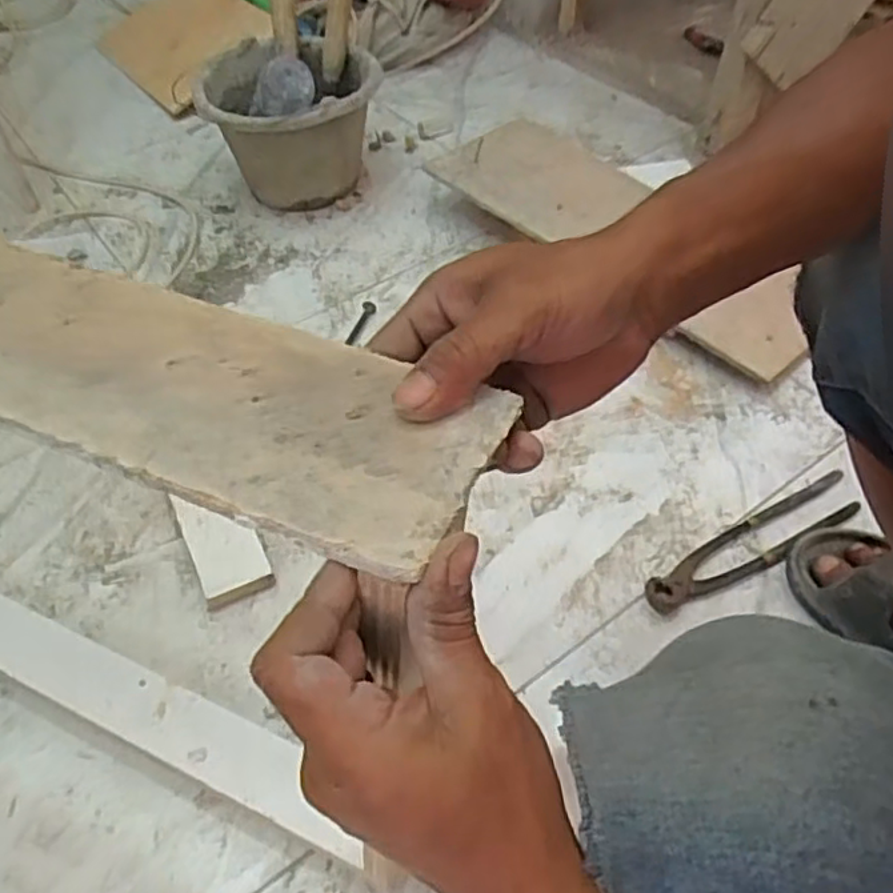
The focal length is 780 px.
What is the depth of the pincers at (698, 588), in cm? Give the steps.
Endpoints: (656, 613), (857, 501)
True span ≈ 20.8 cm
Span in the image = sqrt((857 - 656)^2 + (613 - 501)^2) = 230 px
Depth = focal length * true span / span in the image = 780 * 20.8 / 230 = 70.5 cm
